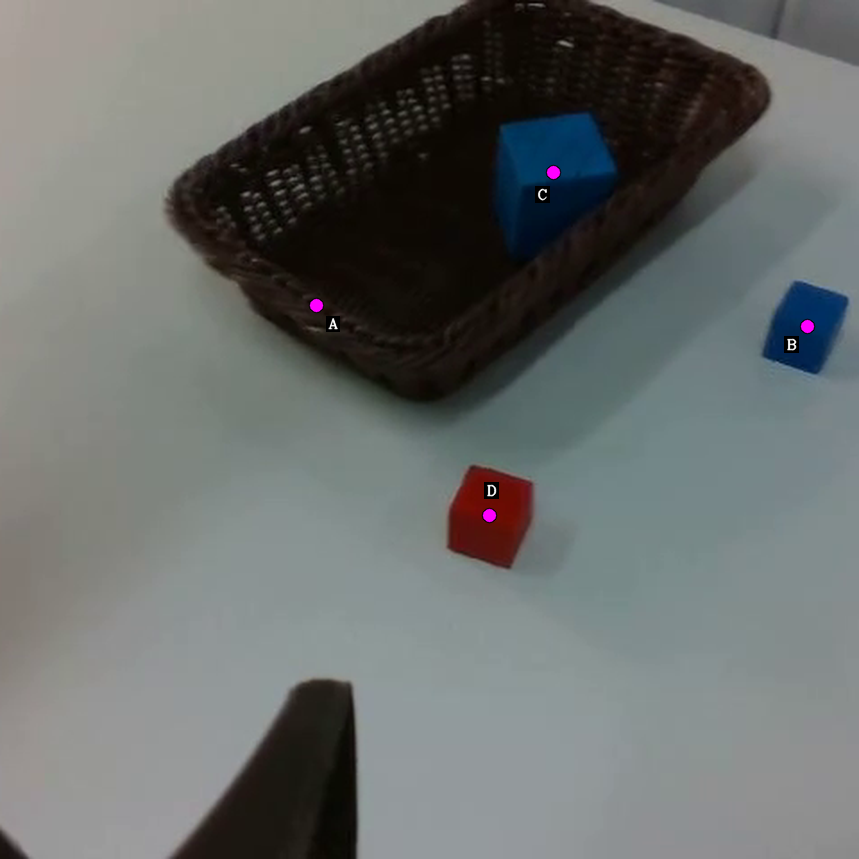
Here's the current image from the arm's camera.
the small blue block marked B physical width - 1.3 inches.
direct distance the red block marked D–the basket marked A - 5.1 inches.
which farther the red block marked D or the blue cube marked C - The blue cube.
